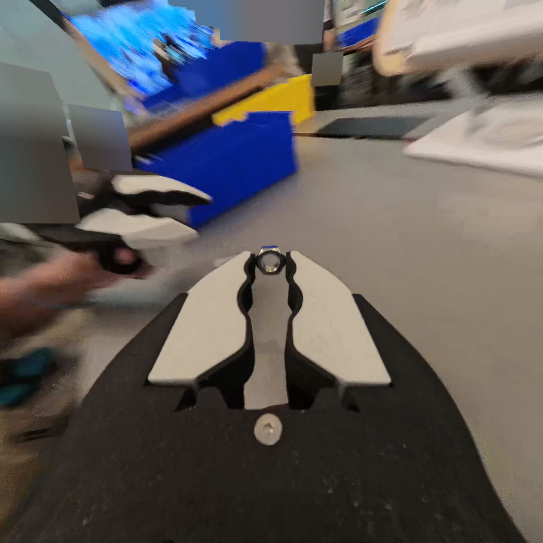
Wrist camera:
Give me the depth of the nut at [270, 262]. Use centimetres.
Its depth is about 13.1 centimetres.

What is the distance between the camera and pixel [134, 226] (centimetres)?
I'd estimate 18.5 centimetres.

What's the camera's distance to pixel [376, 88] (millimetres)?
Looks like 2521 millimetres.

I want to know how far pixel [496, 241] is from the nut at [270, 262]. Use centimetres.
Best guess: 22.8 centimetres.

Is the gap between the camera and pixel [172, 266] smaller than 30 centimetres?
no

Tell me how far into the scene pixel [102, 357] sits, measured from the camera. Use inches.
Its depth is about 10.3 inches.

